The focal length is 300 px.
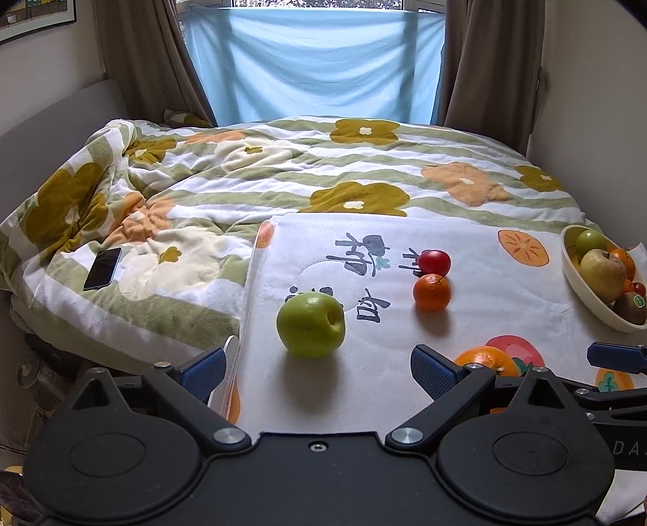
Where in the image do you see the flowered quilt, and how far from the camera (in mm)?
(323, 170), 871 mm

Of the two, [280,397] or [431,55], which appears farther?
[431,55]

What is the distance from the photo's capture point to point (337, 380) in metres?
0.229

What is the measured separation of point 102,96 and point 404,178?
1.370m

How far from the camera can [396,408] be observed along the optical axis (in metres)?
0.210

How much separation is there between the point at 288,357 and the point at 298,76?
1480 millimetres

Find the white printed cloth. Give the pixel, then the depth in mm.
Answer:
(485, 291), 289 mm

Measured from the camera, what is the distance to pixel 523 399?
0.068 meters

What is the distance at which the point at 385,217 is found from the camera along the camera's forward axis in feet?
1.258

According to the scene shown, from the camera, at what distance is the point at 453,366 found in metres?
0.102

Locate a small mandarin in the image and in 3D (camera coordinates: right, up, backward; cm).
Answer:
[431,292], at (10.3, -1.0, -26.0)

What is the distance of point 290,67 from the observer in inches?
47.86

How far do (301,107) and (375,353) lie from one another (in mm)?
1479

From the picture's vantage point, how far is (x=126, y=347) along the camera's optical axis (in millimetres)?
491

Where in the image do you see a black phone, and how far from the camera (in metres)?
[102, 268], 0.579 metres

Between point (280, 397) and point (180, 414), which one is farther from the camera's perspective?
point (280, 397)

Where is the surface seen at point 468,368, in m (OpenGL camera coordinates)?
(0.054, -0.031, -0.095)

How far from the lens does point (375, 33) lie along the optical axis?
3.504 ft

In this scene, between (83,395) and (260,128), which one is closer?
(83,395)

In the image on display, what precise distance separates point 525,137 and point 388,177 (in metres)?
1.028

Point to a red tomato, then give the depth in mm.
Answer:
(434, 262), 293 mm

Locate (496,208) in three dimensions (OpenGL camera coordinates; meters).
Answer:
(0.507, 0.207, -0.730)

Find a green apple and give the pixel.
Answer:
[311,325]
